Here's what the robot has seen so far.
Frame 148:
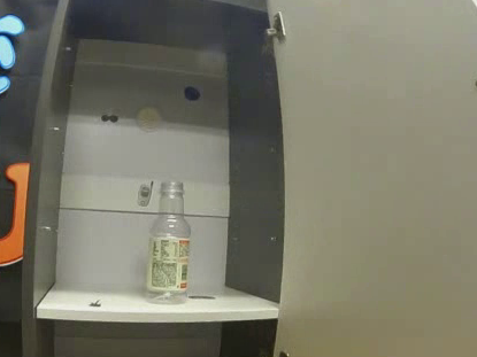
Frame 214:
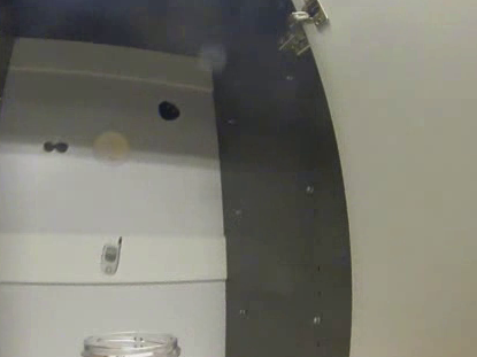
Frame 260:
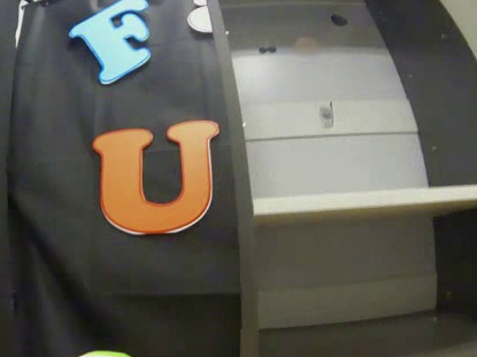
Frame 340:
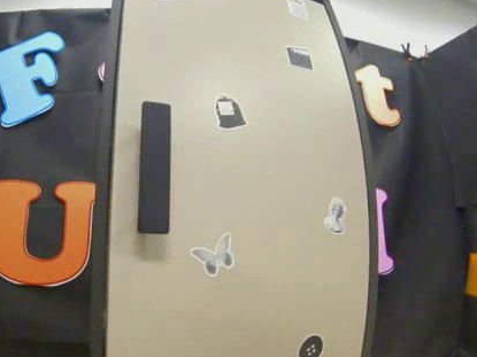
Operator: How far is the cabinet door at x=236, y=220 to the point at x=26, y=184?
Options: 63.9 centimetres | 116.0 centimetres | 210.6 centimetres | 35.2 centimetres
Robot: 63.9 centimetres
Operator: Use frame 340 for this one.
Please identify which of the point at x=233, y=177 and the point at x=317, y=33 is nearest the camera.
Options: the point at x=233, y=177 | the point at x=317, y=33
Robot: the point at x=233, y=177
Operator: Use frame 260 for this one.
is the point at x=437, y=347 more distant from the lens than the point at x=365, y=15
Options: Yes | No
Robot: No
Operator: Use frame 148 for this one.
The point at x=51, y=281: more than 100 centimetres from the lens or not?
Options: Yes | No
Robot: No
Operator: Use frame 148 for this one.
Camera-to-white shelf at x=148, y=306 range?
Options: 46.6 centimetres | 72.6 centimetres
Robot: 46.6 centimetres
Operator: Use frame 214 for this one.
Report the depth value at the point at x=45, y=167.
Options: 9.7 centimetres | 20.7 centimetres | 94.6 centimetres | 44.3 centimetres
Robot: 44.3 centimetres
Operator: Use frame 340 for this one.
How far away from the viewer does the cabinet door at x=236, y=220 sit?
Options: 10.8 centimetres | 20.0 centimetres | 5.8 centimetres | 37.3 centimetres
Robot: 37.3 centimetres
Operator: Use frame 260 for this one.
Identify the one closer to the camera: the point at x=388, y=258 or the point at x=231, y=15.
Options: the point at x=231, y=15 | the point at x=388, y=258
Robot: the point at x=388, y=258
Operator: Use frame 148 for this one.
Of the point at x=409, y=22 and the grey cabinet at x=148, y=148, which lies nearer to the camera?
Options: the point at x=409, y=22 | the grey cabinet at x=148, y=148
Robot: the point at x=409, y=22
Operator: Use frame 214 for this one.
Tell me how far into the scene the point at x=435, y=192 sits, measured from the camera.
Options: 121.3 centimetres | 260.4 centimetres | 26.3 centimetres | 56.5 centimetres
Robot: 26.3 centimetres
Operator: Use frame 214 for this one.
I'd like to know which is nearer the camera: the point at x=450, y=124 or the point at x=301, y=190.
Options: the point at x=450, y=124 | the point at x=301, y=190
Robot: the point at x=450, y=124
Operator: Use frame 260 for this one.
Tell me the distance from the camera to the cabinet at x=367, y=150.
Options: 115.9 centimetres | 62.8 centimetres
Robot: 62.8 centimetres
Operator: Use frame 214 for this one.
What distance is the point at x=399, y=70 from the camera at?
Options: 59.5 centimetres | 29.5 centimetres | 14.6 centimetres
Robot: 29.5 centimetres
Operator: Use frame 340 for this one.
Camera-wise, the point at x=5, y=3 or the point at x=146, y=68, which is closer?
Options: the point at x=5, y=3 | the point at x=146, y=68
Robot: the point at x=146, y=68
